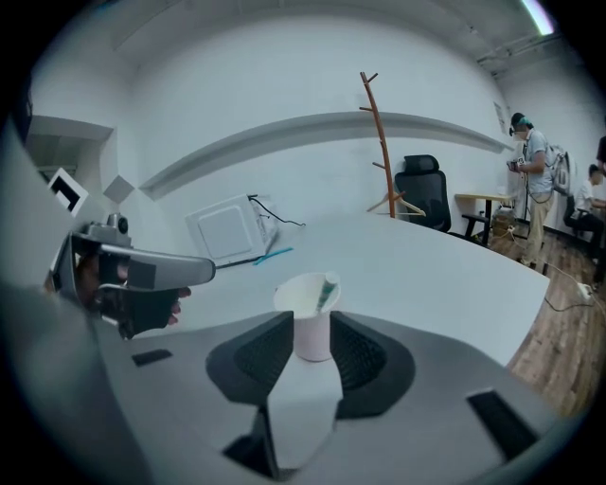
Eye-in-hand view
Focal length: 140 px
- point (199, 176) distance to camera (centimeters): 93.1
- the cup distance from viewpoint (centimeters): 12.6
